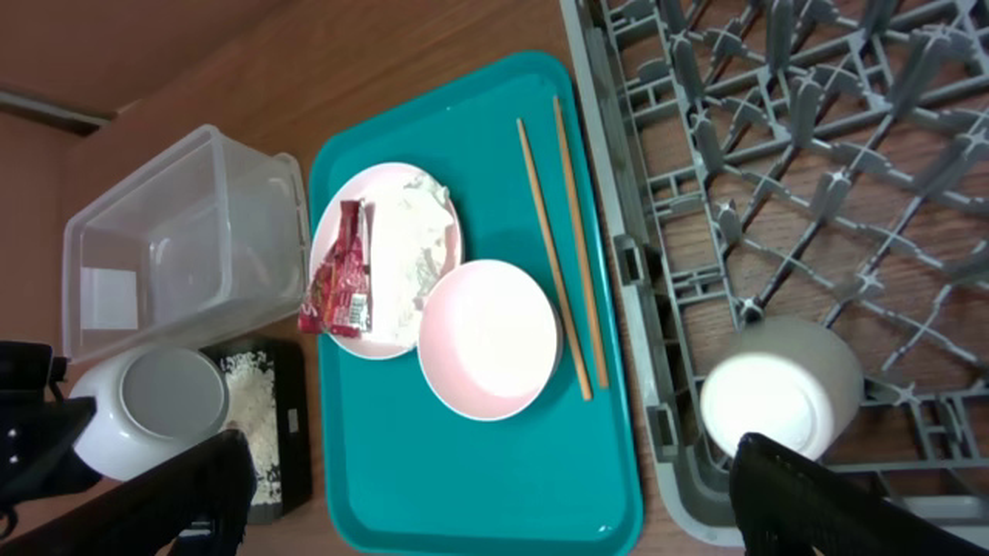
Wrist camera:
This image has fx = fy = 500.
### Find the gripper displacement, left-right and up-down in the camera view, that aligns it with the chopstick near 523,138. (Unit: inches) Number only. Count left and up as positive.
(-1.0, 0.0)

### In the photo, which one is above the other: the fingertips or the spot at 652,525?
the fingertips

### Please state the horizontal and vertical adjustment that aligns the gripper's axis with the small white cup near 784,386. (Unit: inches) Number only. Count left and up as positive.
(-5.2, -2.7)

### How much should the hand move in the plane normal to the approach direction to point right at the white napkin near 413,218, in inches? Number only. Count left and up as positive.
(2.9, -2.9)

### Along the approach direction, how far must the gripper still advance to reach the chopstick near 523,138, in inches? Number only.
14.4

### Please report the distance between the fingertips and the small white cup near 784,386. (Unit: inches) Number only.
7.4

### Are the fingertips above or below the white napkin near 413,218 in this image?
below

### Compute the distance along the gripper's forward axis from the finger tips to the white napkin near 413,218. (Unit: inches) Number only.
14.6

